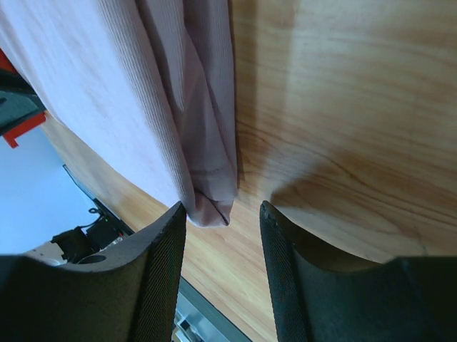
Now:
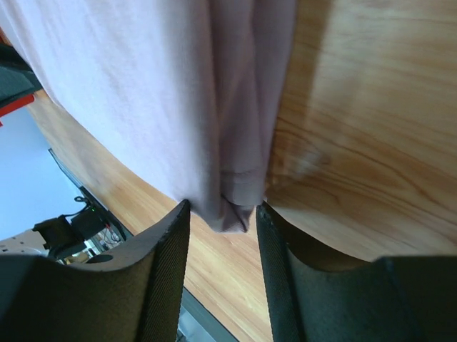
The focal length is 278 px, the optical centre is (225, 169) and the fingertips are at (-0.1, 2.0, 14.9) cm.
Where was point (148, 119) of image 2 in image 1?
[125, 131]
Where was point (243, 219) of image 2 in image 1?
[223, 213]
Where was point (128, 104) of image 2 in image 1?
[109, 119]
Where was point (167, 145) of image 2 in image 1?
[143, 151]
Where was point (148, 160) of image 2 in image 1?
[134, 166]
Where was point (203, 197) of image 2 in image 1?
[179, 193]
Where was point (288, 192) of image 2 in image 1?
[259, 186]
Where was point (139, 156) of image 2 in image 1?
[127, 163]
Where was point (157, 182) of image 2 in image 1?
[147, 187]
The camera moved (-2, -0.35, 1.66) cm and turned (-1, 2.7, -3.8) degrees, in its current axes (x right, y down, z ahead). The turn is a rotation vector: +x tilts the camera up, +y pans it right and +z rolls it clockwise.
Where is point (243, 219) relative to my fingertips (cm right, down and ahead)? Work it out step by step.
In image 1: (223, 213)
Lens distortion: small
Without the rotation = (223, 213) rotated by (1, -2.7, 3.8) degrees = (207, 207)
Disparity in x = 207 - 243 = -36 px
Pixels from centre = 207 - 225 = -18 px
Depth = (focal length · move right - pixels from centre · move ahead) / disparity = (278 · (-2) - (-18) · 1.66) / (-36) = (-556 - (-29.88)) / (-36) = -526.12 / (-36) = 14.6 cm
Right of the camera = (x - centre x) · depth / focal length = (243 - 225) · 14.6 / 278 = 0.9 cm
Down from the camera = (y - centre y) · depth / focal length = (219 - 169) · 14.6 / 278 = 2.6 cm
From the fingertips = (right, down, depth) - fingertips = (0.9, 2.6, 14.6) - (-0.1, 2.0, 14.9) = (1.0, 0.6, -0.3) cm
Between the fingers? yes
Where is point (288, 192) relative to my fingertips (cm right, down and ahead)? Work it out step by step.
In image 1: (259, 186)
Lens distortion: small
Without the rotation = (259, 186) rotated by (1, -2.7, 3.8) degrees = (245, 183)
Disparity in x = 245 - 288 = -43 px
Pixels from centre = 245 - 225 = 20 px
Depth = (focal length · move right - pixels from centre · move ahead) / disparity = (278 · (-2) - 20 · 1.66) / (-43) = (-556 - 33.2) / (-43) = -589.2 / (-43) = 13.7 cm
Right of the camera = (x - centre x) · depth / focal length = (288 - 225) · 13.7 / 278 = 3.1 cm
Down from the camera = (y - centre y) · depth / focal length = (192 - 169) · 13.7 / 278 = 1.1 cm
From the fingertips = (right, down, depth) - fingertips = (3.1, 1.1, 13.7) - (-0.1, 2.0, 14.9) = (3.2, -0.9, -1.2) cm
Between the fingers? maybe
